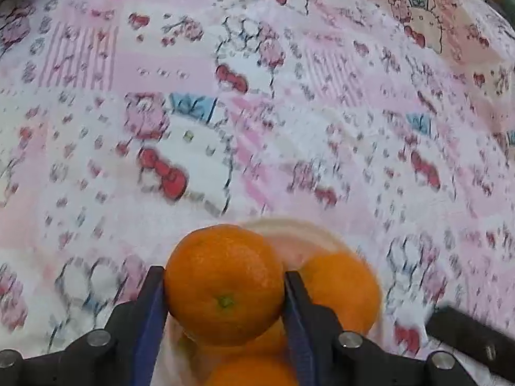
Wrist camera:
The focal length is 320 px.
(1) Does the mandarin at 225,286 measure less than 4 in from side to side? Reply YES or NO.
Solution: YES
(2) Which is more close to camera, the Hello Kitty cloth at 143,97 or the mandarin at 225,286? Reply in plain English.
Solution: Between the Hello Kitty cloth at 143,97 and the mandarin at 225,286, the one more in the foreground is the mandarin.
